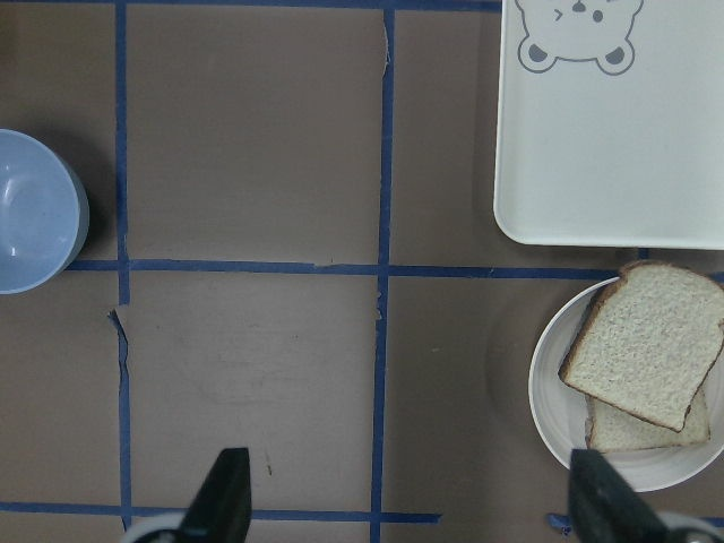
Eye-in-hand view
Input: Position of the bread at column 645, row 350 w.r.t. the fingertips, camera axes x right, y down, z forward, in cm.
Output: (23.1, 0.9, 29.4)
